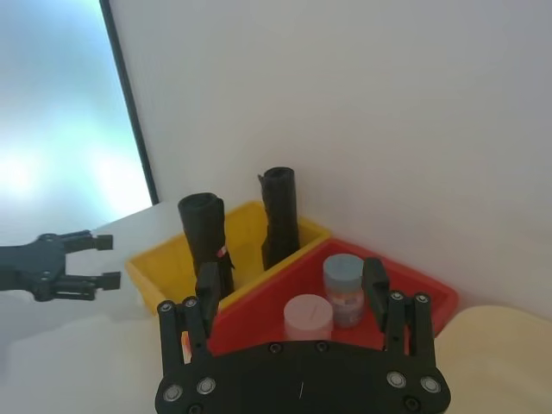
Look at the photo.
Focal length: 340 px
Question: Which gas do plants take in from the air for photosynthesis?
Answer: Carbon dioxide

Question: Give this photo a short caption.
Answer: Robot gripper facing yellow and red bins

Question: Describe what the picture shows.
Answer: A black gripper points toward a yellow bin holding two dark rolls and a red bin holding small containers, with another gripper at the left and a pale wall behind.

Question: does pixel <108, 345> sit further than 100 cm away from the lens
Write 1 for yes and 0 for no.
Answer: 0

Question: What's the camera's distance to the garbage bag seen at <203, 237> in centimeters?
Answer: 39.9 cm.

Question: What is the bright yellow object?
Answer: An open bin

